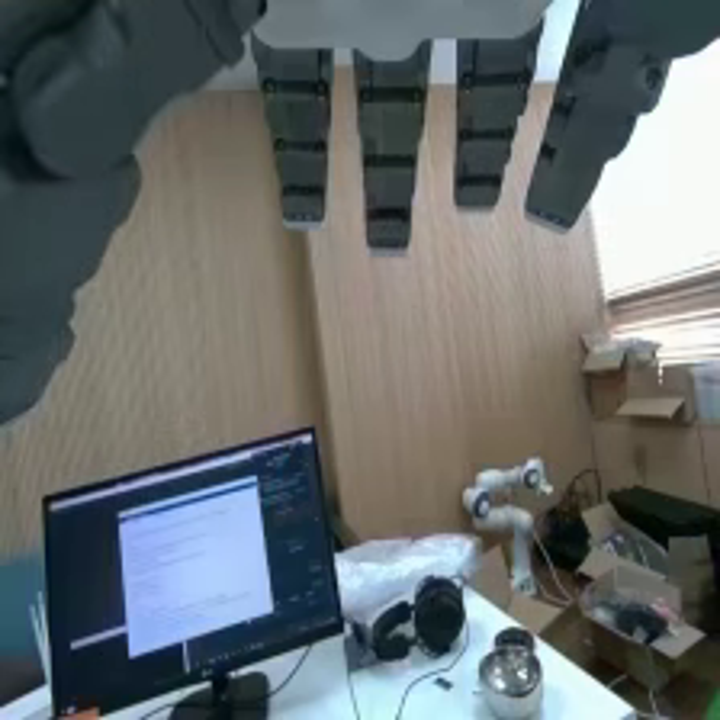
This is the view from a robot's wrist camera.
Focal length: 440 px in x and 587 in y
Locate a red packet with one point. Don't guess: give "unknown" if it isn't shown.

unknown

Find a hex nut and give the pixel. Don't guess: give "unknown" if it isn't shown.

unknown

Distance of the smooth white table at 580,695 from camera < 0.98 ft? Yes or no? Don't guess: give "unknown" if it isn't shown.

No.

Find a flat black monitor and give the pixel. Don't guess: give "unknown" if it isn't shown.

194,564

